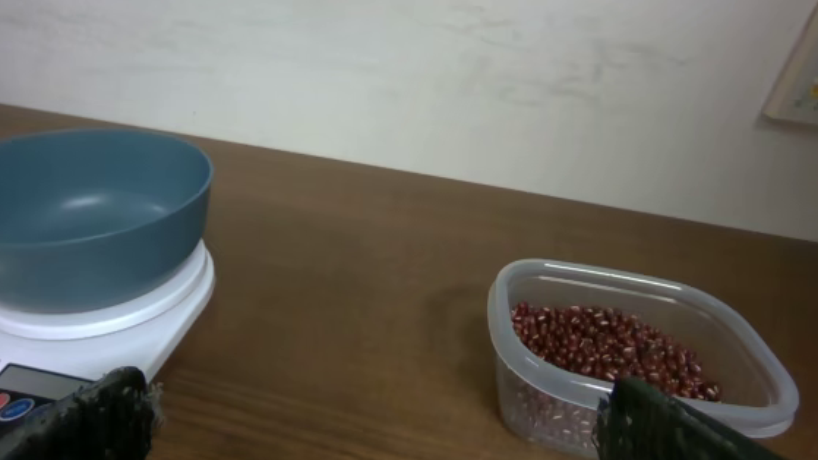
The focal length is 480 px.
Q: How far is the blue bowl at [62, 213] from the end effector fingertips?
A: Close to 0.370 meters.
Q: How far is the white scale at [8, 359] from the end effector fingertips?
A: Close to 0.283 meters.
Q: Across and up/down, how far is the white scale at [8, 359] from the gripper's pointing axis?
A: It's 0.218 meters left and 0.114 meters down.
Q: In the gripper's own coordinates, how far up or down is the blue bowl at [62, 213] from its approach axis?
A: It's 0.074 meters down in the gripper's frame.
